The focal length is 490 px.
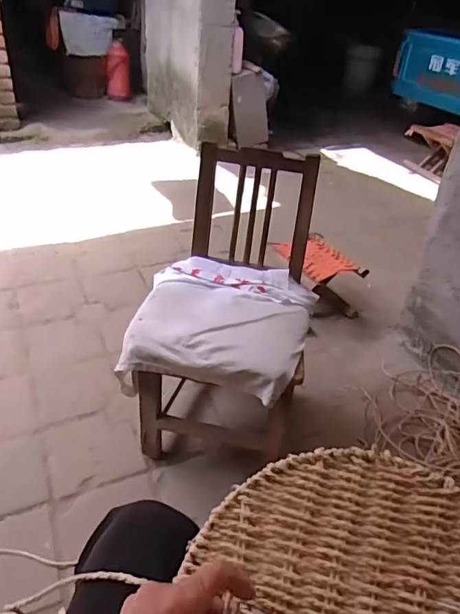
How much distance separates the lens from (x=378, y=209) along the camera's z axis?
2.549 metres

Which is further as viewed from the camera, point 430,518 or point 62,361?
point 62,361

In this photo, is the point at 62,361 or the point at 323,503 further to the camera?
the point at 62,361

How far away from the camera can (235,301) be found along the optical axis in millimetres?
1042

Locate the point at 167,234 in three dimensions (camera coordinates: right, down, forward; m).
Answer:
(-0.267, -0.311, 2.108)

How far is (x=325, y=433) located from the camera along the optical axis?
3.848 ft

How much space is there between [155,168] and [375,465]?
7.972ft

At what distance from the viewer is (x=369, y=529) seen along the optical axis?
1.290ft

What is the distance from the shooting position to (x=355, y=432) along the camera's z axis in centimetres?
117.8

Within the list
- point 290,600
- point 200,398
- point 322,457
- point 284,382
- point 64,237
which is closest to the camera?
point 290,600

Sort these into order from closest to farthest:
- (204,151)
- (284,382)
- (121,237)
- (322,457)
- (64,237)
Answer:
(322,457)
(284,382)
(204,151)
(121,237)
(64,237)

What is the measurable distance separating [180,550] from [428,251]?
3.886ft

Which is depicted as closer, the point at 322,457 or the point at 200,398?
the point at 322,457

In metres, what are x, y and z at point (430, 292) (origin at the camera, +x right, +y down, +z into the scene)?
(0.572, -0.040, 1.401)

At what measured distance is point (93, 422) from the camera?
1.193 meters

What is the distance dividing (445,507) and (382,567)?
72 mm

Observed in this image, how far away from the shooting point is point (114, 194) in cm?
244.7

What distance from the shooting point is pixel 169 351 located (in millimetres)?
918

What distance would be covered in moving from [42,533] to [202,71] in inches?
93.07

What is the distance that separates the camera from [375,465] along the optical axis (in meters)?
0.419

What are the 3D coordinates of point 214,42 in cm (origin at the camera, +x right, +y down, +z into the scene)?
(-7.9, -135.8, 251.6)

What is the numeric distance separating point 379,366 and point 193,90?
6.415ft

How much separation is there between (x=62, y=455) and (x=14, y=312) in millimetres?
617
